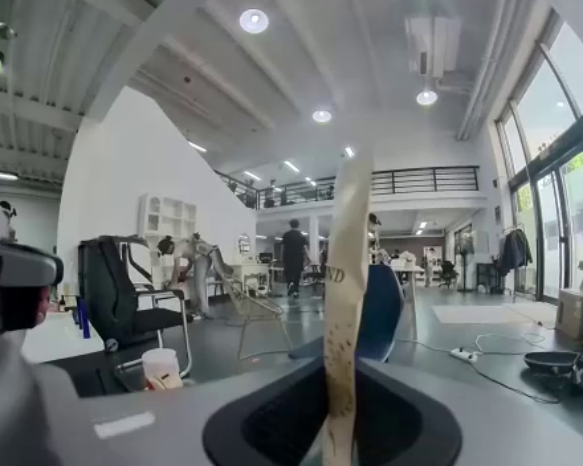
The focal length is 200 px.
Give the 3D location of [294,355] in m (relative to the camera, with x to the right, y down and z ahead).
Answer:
(-0.005, 0.530, 0.777)

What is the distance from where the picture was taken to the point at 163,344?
179.9 centimetres

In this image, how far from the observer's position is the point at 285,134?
7.394 metres

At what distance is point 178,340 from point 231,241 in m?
2.974

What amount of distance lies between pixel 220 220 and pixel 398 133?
591.5cm

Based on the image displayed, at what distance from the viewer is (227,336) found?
6.866ft

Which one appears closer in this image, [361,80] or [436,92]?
[436,92]

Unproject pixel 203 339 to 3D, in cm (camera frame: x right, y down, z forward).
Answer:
(-101.0, 111.8, 198.5)

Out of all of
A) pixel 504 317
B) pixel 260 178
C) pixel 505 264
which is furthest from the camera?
pixel 260 178

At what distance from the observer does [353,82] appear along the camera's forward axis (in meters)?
5.104

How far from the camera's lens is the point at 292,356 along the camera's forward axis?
2.537ft

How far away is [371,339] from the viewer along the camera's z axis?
86.3 cm

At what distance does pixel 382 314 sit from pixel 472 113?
6219 mm

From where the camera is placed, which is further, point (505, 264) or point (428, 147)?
point (428, 147)

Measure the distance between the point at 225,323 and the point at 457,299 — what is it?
4312 mm

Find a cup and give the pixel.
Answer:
[158,368]

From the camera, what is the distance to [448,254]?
6.351 metres

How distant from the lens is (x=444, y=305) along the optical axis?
2762 millimetres
